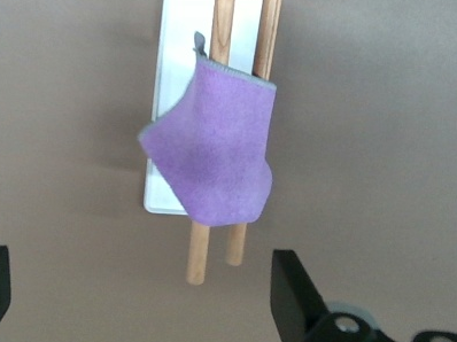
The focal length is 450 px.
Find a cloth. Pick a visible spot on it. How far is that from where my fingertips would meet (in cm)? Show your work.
Where the fingertips would meet: at (142, 275), depth ≈ 16.4 cm
Cloth: at (206, 145), depth ≈ 33.4 cm
Forward = object depth - fingertip depth = 33.4 - 16.4 = 17.0 cm
Right of the fingertips ≈ 3.7 cm
Down from the fingertips ≈ -3.4 cm
Total distance = √(forward² + right² + down²) = √(17.0² + 3.7² + (-3.4)²) = 17.7 cm
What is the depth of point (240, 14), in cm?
43.6
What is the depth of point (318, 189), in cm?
50.2
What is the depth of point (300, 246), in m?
0.517
